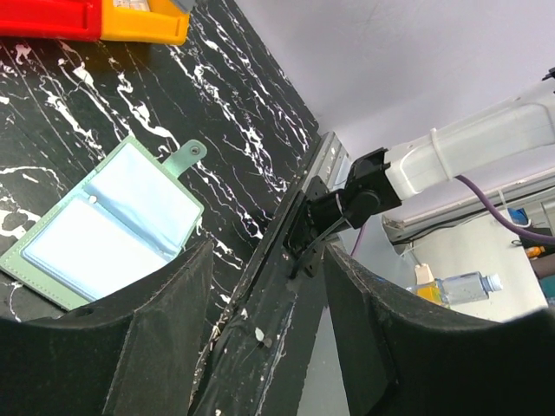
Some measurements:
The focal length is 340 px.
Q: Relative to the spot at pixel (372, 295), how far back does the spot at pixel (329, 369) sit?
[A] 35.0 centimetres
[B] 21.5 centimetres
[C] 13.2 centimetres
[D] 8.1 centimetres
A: [A]
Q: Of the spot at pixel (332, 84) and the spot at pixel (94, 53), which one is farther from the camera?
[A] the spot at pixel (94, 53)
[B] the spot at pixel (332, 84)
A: [B]
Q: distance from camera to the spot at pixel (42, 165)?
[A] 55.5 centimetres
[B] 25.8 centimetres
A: [B]
